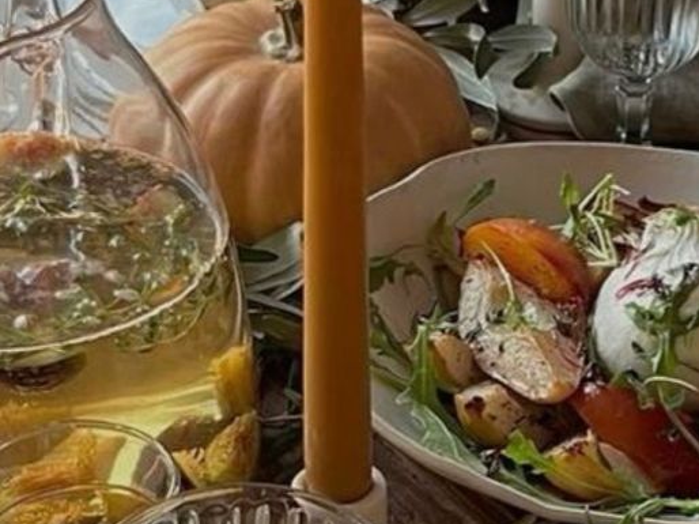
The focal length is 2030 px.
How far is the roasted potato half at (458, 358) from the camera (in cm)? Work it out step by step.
Edges: (437, 329), (464, 390)
Real size ≈ 2.4 cm
Size in pixels = sqrt((464 - 437)^2 + (390 - 329)^2) = 67 px
Depth = focal length * real size / size in pixels = 2030 * 2.4 / 67 = 72.7 cm
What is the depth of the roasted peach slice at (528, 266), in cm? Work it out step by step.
Edges: (469, 226), (594, 292)
Real size ≈ 5.2 cm
Size in pixels = sqrt((594 - 469)^2 + (292 - 226)^2) = 141 px
Depth = focal length * real size / size in pixels = 2030 * 5.2 / 141 = 74.9 cm
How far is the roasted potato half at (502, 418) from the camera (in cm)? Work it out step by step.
Edges: (455, 414), (545, 414)
Real size ≈ 3.1 cm
Size in pixels = 545 - 455 = 90 px
Depth = focal length * real size / size in pixels = 2030 * 3.1 / 90 = 69.9 cm
